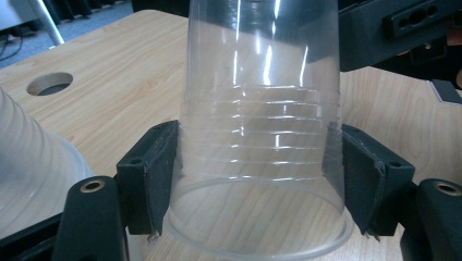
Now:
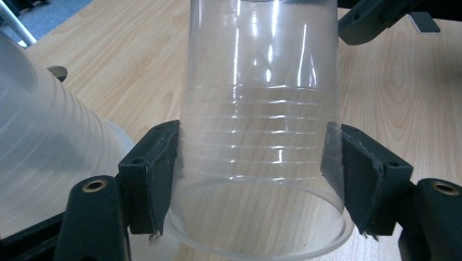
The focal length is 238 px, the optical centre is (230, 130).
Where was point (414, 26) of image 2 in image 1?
[435, 94]
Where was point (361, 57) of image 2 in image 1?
[376, 115]
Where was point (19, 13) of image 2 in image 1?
[59, 22]
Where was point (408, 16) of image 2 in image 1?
[428, 83]
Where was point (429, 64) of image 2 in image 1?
[451, 136]
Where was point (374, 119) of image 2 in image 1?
hidden
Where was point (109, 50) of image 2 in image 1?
[120, 66]
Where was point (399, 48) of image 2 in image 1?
[418, 113]
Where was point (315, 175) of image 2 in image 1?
moved
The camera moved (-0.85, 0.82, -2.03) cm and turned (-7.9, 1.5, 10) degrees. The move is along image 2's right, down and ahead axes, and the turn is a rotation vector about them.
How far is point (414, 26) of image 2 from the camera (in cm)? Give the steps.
In image 1: (435, 94)
Lens distortion: small
Without the rotation = (435, 94) rotated by (7.9, -1.5, -10) degrees = (420, 25)
Disparity in x = 420 - 414 = 6 px, too small to triangulate
Depth ≈ 29.5 cm
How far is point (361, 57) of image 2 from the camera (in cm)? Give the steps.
In image 1: (376, 115)
Lens distortion: small
Without the rotation = (376, 115) rotated by (7.9, -1.5, -10) degrees = (363, 57)
Disparity in x = 363 - 361 = 2 px, too small to triangulate
Depth ≈ 27.0 cm
